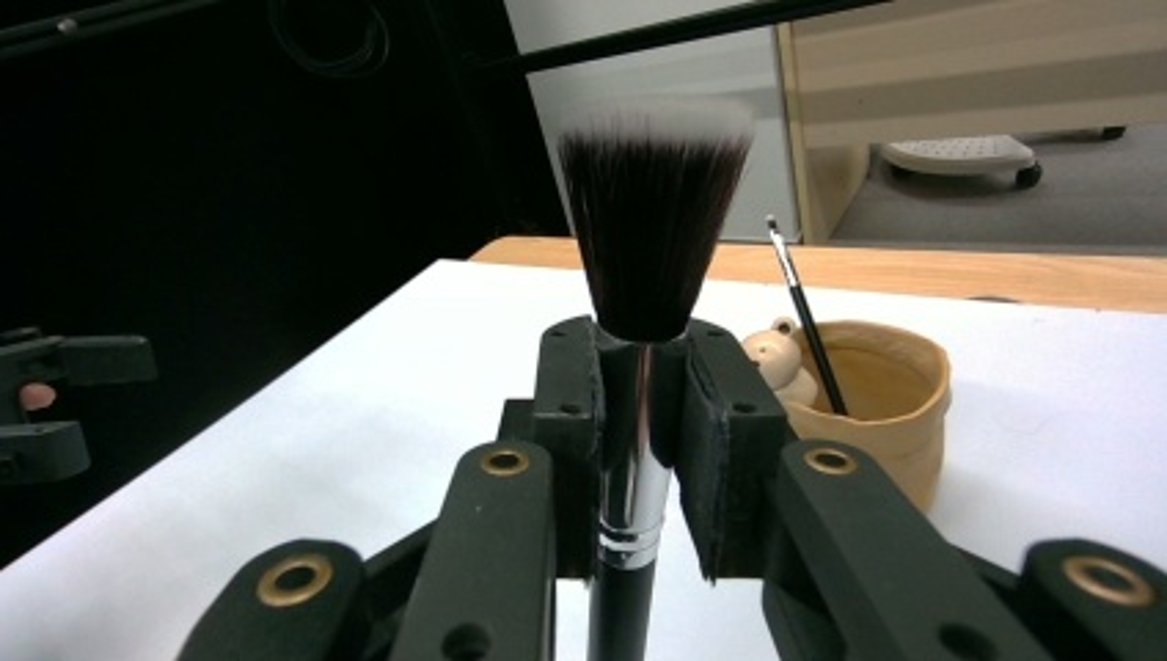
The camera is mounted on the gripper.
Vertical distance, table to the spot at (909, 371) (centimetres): 5.8
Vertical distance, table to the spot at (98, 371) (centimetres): 14.5
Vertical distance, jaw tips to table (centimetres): 18.4
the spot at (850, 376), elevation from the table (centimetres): 4.8
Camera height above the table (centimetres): 24.8
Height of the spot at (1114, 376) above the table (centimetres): 0.0
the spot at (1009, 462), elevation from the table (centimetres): 0.0
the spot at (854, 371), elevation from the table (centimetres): 5.1
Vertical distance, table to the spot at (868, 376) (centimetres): 4.9
